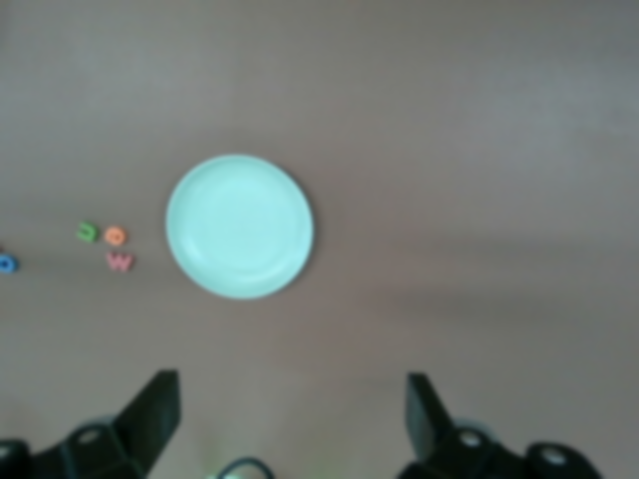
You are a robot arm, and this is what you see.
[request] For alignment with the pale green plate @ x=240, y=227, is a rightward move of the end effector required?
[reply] No
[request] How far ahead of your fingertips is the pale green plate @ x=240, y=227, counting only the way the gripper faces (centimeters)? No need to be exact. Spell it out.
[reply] Thirty-nine centimetres
